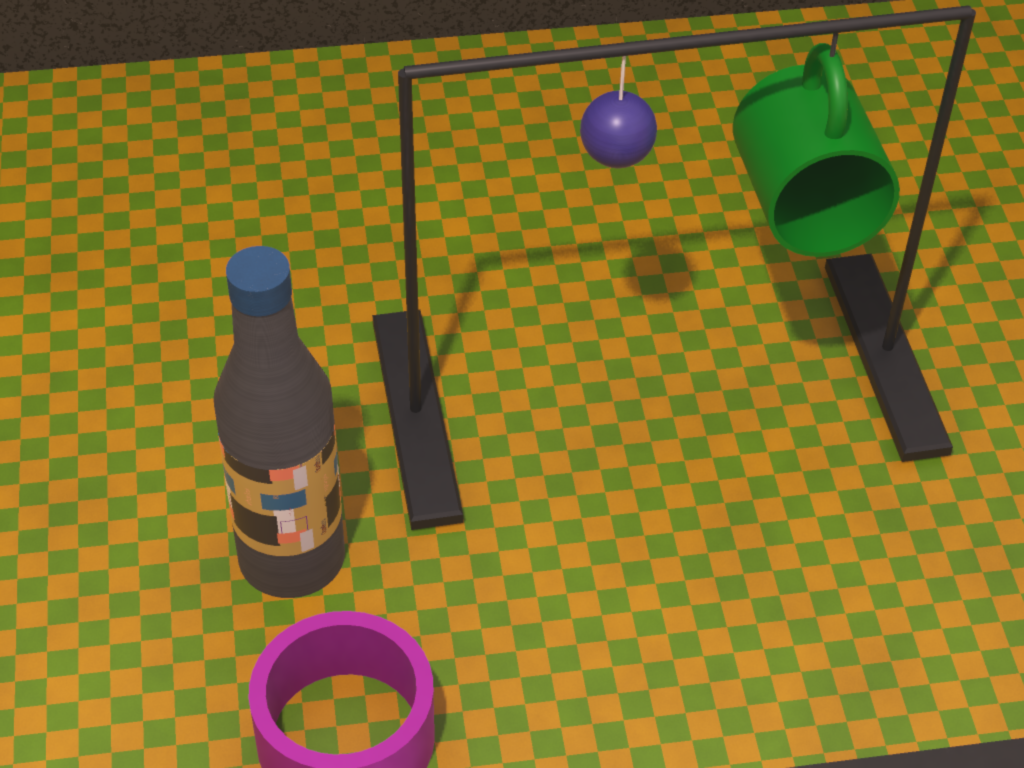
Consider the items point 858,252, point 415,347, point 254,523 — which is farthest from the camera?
point 858,252

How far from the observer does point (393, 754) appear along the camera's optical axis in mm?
967

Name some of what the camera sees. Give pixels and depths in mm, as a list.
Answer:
- ball [618, 129]: 996 mm

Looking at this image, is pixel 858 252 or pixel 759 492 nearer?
pixel 759 492

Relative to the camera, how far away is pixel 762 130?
3.429 feet

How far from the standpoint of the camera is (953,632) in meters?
1.075

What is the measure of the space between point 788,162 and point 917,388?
21.9 centimetres

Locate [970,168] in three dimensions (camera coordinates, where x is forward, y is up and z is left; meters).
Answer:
(1.316, 0.145, -0.308)

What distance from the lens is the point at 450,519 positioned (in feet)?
3.645

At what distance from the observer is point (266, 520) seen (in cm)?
102.9

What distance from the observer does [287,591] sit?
107.8cm

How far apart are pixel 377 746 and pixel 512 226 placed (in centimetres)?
42.0

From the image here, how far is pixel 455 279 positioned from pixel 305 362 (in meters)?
0.284

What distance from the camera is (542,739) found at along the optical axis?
1.028 m

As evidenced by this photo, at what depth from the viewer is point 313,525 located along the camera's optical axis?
3.414ft

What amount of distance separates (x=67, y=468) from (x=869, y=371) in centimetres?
48.0

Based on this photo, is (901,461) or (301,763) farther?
(901,461)

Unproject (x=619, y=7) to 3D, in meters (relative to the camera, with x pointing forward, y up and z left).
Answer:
(1.398, 0.268, -0.077)
